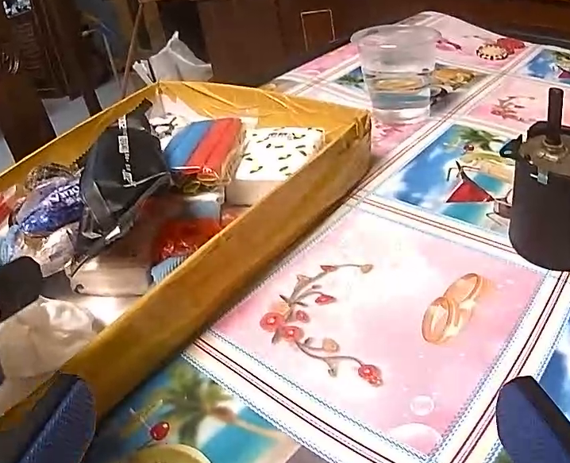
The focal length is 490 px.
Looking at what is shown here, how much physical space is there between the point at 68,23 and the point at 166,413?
1.141 m

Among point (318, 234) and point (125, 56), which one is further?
point (125, 56)

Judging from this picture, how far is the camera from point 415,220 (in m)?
0.301

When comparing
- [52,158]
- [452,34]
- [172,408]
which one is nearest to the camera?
[172,408]

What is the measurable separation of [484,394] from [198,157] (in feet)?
0.719

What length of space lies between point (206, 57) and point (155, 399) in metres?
2.046

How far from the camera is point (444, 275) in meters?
0.257

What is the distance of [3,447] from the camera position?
0.074 meters

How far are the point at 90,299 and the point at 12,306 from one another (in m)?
0.111

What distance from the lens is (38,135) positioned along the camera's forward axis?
3.438ft

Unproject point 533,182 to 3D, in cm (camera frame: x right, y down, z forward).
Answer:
(12.8, -2.6, 22.6)

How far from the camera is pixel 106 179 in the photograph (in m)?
0.248

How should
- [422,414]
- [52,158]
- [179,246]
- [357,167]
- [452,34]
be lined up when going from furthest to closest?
[452,34] > [52,158] > [357,167] > [179,246] > [422,414]

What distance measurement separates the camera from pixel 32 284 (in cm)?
18.0

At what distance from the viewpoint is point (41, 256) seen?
0.252 meters

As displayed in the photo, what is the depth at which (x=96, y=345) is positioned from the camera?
0.636ft

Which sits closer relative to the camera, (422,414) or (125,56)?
(422,414)

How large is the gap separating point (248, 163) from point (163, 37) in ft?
6.842

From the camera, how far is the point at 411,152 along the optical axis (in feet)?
1.224

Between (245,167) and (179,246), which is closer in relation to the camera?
(179,246)

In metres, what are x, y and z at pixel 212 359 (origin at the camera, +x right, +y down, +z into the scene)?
(-0.036, 0.063, 0.234)

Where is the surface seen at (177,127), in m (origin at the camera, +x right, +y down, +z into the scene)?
(-0.091, -0.088, 0.398)

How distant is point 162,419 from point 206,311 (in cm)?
6.3
